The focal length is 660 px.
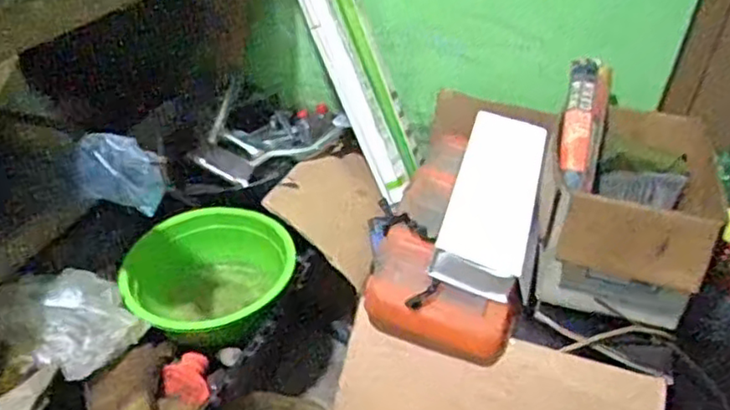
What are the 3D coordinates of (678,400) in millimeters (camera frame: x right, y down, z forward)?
(448, 279, 948)

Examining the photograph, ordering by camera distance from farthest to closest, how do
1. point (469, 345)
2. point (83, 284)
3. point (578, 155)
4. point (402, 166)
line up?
point (402, 166) > point (578, 155) > point (469, 345) > point (83, 284)

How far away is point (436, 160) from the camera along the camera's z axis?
3.578 ft

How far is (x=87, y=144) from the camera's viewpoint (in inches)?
28.90

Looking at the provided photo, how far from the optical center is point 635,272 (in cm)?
84.2

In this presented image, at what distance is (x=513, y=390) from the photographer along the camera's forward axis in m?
0.873

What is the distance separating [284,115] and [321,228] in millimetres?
285

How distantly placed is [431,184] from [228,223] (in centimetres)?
32.0

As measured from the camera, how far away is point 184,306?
90.8cm

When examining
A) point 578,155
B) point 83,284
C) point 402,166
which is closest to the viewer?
point 83,284

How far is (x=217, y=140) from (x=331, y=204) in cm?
20.0

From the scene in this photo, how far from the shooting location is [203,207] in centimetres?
95.7

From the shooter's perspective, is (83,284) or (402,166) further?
(402,166)

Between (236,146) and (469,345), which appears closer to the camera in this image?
(469,345)

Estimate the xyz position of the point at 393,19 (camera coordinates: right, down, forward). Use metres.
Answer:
(0.048, -0.316, 1.130)

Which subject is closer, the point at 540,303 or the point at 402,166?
the point at 540,303

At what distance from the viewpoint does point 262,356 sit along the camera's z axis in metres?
0.815

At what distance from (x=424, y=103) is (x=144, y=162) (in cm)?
57.2

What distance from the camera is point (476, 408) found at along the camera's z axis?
0.873m

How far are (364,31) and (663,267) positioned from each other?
56.9 cm

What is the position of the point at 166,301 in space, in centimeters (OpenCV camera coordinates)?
(-26.9, 13.1, 89.8)

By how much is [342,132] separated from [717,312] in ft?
2.083

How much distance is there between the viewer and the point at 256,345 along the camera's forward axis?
0.803 metres
